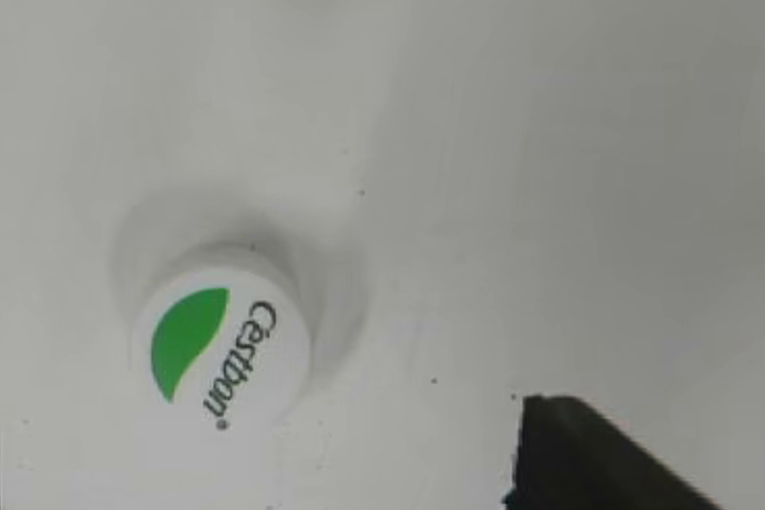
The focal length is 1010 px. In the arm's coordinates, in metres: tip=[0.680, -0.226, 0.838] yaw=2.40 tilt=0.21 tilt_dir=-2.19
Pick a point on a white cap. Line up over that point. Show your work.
White cap: pixel (220, 341)
Spot straight below the gripper: (262, 369)
Offset right in the picture ≈ -0.007 m
Offset up in the picture ≈ 0.005 m
Picture right, in the arm's axes = (cos(yaw), sin(yaw)) = (cos(2.40), sin(2.40)) = (-0.737, 0.675)
Picture up, in the arm's axes = (-sin(yaw), cos(yaw)) = (-0.675, -0.737)
Move = offset right · picture right + offset up · picture up = -0.007 · (-0.737, 0.675) + 0.005 · (-0.675, -0.737) = (0.002, -0.008) m
Goal = tip + move = (0.680, -0.226) + (0.002, -0.008) = (0.682, -0.234) m
Distance to move = √(0.002² + (-0.008)²) = 0.008 m
Lined up to begin with (within 0.02 m)? 0.008 < 0.02, so yes
